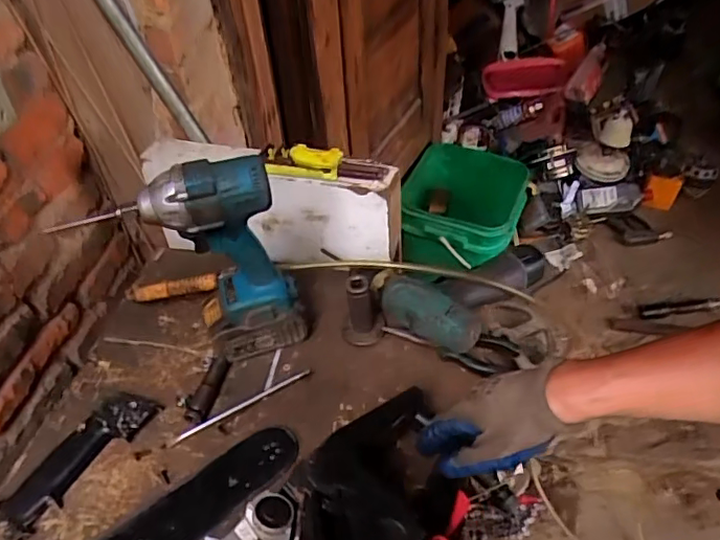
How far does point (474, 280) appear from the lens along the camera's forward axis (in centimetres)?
69.7

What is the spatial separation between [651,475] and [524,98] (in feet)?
4.334

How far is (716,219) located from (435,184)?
90.3cm

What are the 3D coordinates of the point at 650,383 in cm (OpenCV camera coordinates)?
(23.0, 9.0, 45.9)

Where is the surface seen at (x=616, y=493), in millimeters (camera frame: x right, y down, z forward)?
(603, 524, 1360)

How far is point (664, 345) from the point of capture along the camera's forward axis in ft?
1.536

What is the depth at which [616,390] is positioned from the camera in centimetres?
46.4

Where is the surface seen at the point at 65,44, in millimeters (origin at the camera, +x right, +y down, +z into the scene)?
(-425, -326, 854)

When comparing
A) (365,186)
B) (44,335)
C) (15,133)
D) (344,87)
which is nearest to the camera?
(365,186)

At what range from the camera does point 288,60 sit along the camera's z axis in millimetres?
1056

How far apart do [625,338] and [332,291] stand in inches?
46.08

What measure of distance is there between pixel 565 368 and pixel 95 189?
33.93 inches

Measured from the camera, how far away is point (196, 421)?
0.640m

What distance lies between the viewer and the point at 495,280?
70.7 centimetres

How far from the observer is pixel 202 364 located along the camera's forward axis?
27.78 inches

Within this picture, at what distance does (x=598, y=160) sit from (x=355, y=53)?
1050 mm

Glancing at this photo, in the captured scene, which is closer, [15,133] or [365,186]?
[365,186]

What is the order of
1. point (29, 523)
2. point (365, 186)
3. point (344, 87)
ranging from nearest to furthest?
point (29, 523) < point (365, 186) < point (344, 87)

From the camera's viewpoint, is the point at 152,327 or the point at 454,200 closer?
the point at 152,327

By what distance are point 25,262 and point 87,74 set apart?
29.3 centimetres

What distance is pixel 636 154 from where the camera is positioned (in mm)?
1914

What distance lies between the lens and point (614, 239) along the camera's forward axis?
182.2 cm

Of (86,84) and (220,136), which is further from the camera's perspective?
(220,136)
